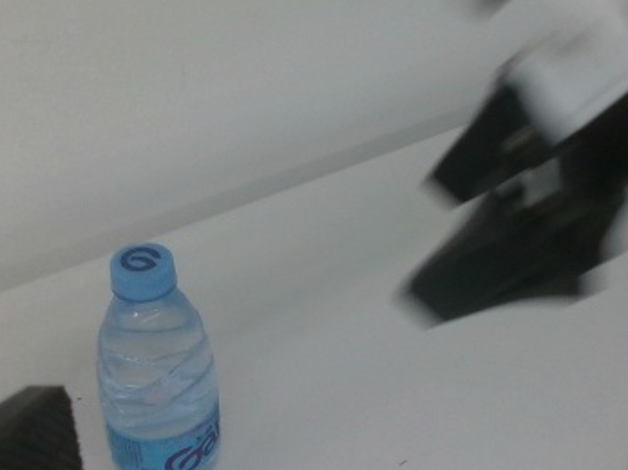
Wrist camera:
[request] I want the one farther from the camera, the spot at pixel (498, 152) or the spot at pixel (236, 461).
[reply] the spot at pixel (236, 461)
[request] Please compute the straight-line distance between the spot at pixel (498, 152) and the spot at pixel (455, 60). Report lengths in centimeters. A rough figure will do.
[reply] 53 cm
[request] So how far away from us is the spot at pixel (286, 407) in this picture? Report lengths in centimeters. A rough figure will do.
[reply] 55 cm
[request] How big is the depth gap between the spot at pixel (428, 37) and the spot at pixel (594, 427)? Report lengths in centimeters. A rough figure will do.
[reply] 29 cm
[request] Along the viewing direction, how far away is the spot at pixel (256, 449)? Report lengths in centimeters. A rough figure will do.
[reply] 52 cm
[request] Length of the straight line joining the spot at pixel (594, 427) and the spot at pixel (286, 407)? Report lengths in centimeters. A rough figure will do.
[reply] 20 cm
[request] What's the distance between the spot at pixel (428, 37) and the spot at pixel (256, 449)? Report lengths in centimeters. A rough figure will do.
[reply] 48 cm
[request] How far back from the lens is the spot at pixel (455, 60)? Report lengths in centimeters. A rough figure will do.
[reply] 86 cm
